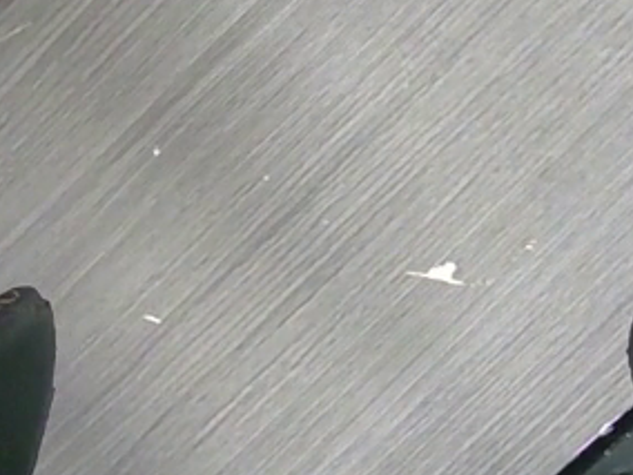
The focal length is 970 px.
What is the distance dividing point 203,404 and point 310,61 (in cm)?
15.1

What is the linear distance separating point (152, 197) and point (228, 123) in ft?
0.143

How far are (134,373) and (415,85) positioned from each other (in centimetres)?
16.7

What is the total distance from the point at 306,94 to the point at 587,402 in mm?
177

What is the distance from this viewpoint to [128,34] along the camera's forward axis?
385 millimetres

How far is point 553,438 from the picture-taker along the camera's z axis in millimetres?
415

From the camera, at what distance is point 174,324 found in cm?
40.7

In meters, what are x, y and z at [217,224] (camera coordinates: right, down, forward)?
(-0.041, -0.006, 0.399)

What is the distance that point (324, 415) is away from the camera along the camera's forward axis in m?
0.414

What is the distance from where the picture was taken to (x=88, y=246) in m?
0.401

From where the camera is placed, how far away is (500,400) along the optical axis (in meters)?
0.412

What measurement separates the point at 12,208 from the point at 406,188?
16.2 cm

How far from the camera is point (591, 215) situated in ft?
1.303

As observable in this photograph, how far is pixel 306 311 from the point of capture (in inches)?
15.97

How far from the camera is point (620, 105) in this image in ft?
1.276

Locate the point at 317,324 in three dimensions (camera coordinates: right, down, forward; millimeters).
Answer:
(1, 36, 407)

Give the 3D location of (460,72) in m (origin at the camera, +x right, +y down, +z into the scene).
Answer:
(0.058, -0.067, 0.387)

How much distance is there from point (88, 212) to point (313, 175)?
0.307 ft
